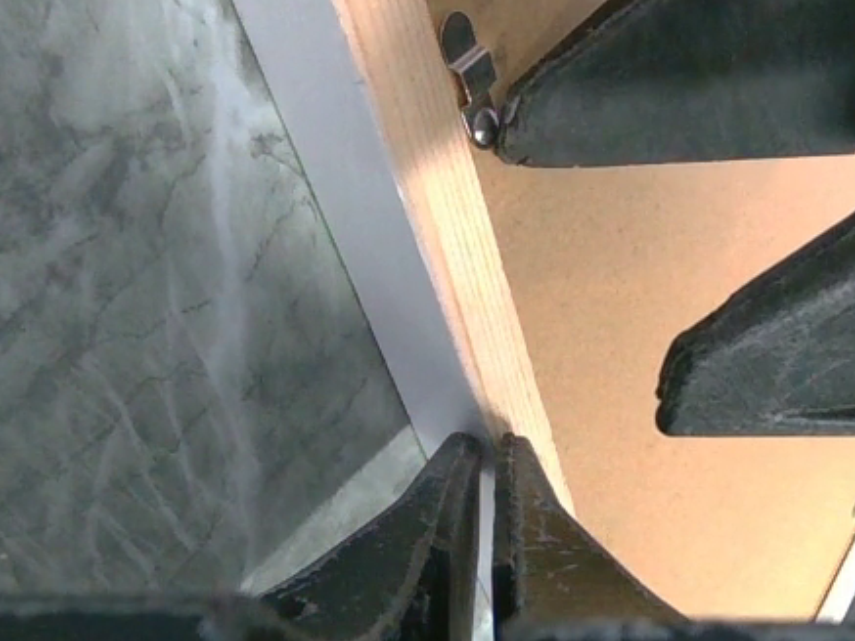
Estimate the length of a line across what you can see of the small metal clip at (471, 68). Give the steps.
Physical size ~ 2.2 cm
Endpoints: (454, 15), (495, 141)
Size in pixels = sqrt((495 - 454)**2 + (141 - 15)**2) = 133 px
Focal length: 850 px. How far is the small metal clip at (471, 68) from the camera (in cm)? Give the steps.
Depth = focal length * physical size / size in pixels = 850 * 2.2 / 133 = 14.1 cm
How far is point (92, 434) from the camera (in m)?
0.109
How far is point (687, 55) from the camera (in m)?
0.140
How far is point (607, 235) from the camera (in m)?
0.182
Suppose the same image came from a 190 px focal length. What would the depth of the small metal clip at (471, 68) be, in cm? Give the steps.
Depth = focal length * physical size / size in pixels = 190 * 2.2 / 133 = 3.1 cm
